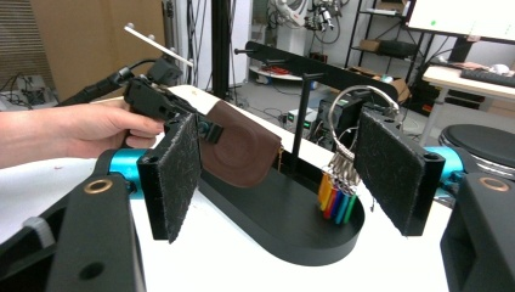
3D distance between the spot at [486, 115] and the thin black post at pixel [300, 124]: 158 cm
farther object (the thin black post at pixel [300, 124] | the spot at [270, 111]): the spot at [270, 111]
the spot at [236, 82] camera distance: 264 cm
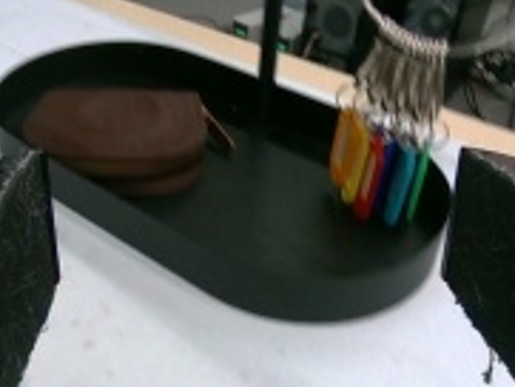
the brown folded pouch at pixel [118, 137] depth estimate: 35 cm
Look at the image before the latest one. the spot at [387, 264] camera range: 31 cm
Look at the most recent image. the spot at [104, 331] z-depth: 27 cm
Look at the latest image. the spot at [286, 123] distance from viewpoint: 41 cm
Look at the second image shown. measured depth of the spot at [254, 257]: 32 cm
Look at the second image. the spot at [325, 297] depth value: 27 cm
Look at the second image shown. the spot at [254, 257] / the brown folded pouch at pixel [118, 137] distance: 11 cm
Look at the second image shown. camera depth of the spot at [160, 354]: 26 cm
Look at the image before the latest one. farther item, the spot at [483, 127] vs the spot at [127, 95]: the spot at [483, 127]
